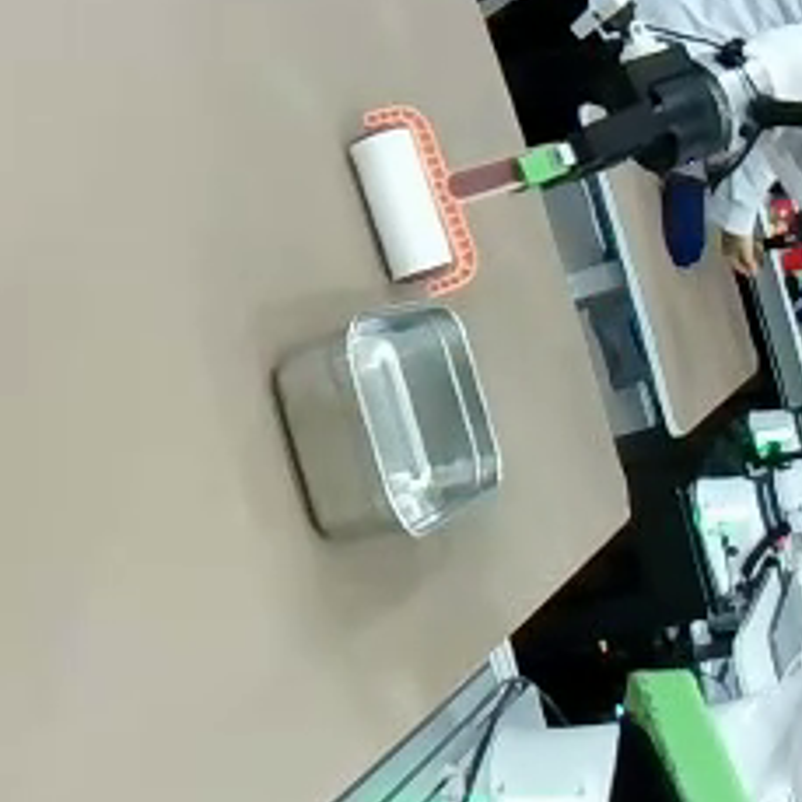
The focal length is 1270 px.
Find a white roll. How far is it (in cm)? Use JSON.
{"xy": [386, 166], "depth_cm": 86.9}
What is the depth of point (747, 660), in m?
2.086
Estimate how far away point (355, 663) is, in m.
0.696
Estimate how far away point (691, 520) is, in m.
2.044
